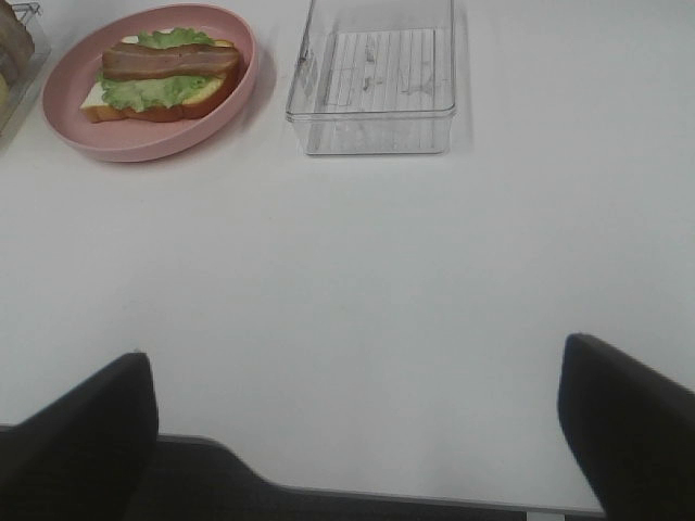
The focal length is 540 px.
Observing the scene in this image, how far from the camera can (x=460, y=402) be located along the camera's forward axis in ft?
1.087

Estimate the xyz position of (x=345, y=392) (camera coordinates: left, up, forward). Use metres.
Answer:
(0.001, -0.095, 0.343)

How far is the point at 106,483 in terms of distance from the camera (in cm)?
9.8

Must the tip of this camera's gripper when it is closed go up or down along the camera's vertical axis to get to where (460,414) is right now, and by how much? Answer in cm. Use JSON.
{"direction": "down", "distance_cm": 7.2}

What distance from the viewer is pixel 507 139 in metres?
0.446

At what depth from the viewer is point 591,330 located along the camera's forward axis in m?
0.346

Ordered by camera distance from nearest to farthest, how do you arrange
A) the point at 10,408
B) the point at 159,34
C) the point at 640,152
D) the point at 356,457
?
the point at 356,457 → the point at 10,408 → the point at 640,152 → the point at 159,34

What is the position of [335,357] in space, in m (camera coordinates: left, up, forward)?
(0.008, -0.077, 0.357)

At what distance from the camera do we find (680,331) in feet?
1.115

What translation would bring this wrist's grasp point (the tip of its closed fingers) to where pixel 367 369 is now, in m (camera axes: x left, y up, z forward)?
(-0.013, -0.051, 0.229)

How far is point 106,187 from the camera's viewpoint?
1.540ft

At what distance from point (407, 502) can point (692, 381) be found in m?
0.181

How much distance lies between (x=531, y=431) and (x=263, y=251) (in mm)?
220

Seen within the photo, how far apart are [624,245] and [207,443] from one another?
30.5cm

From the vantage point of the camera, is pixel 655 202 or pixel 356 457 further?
pixel 655 202

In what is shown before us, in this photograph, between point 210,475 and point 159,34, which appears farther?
point 159,34

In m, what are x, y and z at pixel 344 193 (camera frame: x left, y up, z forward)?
(0.002, 0.038, 0.435)

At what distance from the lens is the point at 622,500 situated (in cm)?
9.8

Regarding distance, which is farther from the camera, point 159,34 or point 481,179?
point 159,34

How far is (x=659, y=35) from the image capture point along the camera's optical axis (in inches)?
19.48

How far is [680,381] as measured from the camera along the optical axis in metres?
0.323

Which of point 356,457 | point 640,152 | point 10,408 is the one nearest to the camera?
point 356,457

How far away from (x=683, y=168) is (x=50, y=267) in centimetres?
48.7

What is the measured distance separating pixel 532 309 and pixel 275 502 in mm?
199

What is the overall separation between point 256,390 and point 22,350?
176mm

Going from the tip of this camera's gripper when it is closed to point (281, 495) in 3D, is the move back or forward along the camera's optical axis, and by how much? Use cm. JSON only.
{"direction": "forward", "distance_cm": 19.5}

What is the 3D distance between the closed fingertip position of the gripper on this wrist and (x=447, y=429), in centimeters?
22.6
